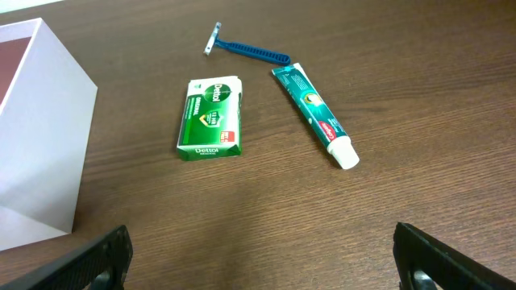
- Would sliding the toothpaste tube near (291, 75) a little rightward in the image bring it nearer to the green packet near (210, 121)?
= no
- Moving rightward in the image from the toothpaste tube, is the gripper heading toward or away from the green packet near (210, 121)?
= away from
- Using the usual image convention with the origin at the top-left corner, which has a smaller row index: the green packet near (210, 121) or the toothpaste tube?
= the toothpaste tube
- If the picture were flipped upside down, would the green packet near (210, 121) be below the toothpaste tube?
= no
